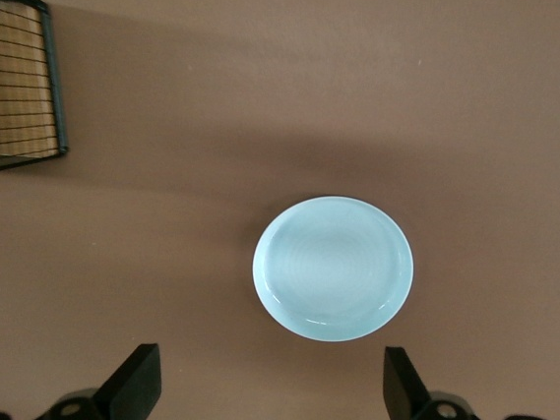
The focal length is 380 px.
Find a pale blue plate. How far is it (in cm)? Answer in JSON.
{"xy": [333, 260], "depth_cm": 45.5}
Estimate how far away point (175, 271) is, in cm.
47.5
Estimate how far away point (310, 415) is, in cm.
53.0
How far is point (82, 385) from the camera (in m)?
0.536
